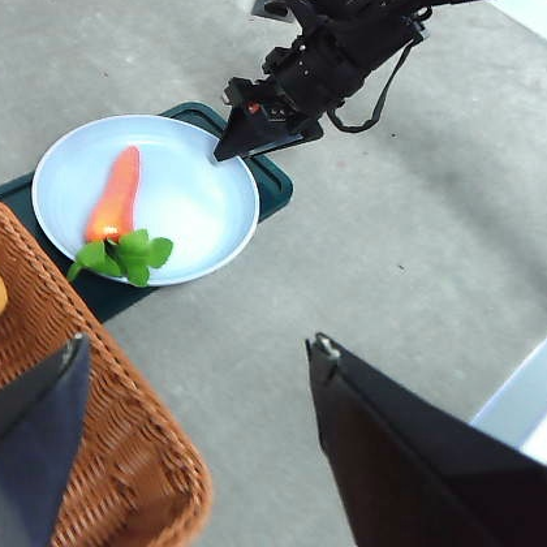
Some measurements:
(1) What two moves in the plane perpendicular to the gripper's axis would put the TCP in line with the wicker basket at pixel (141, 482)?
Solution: 0.039 m left; 0.215 m down.
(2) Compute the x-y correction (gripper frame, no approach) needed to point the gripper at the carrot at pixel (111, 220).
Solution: 0.074 m left; 0.087 m down.
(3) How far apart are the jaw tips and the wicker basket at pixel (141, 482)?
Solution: 0.291 m.
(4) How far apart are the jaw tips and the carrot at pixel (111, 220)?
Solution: 0.362 m.
